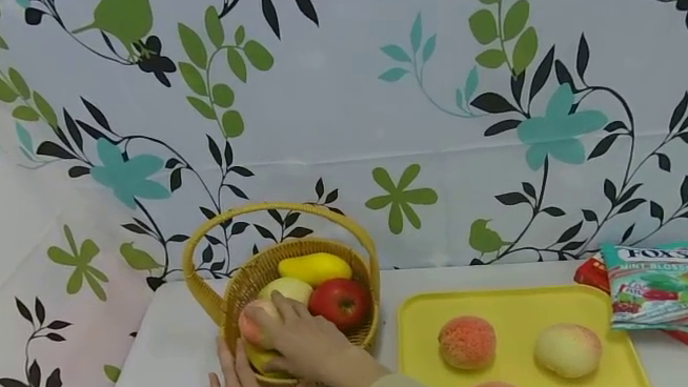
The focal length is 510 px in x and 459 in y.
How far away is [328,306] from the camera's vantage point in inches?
27.56

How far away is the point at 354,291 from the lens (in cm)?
70.5

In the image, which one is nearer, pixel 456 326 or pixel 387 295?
pixel 456 326

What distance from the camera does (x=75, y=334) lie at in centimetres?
67.7

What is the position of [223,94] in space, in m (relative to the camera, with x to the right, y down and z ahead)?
(-0.147, -0.131, 0.638)

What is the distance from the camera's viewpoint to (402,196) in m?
0.73

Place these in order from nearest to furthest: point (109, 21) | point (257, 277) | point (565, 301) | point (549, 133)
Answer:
point (109, 21) → point (549, 133) → point (565, 301) → point (257, 277)

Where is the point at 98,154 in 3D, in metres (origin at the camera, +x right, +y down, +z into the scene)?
(-0.327, -0.055, 0.687)

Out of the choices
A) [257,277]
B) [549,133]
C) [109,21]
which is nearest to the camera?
[109,21]

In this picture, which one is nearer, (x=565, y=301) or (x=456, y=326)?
(x=456, y=326)

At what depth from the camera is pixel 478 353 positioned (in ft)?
2.05

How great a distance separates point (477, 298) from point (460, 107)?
0.32 metres

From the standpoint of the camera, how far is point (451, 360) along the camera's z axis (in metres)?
0.63

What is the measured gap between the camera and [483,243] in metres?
0.79

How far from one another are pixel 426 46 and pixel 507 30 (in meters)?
0.09

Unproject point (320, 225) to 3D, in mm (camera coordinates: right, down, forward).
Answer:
(-37, 58, 797)

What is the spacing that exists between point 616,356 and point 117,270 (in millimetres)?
736

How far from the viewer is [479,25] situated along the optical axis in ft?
1.84

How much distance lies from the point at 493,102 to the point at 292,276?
39.9cm

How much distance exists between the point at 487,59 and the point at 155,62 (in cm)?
37.9

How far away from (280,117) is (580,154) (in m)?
0.39

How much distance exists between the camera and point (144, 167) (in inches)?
28.18
